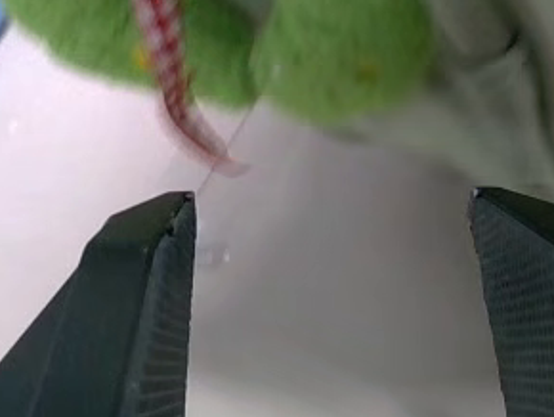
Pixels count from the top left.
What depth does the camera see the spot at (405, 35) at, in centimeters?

~9.6cm.

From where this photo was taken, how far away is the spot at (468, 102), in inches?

~4.0in.

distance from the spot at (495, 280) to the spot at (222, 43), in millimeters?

~53mm.

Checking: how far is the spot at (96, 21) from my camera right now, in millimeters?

~111mm.

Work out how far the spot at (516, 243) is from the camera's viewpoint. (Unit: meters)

~0.097m.

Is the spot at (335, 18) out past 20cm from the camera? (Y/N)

N.

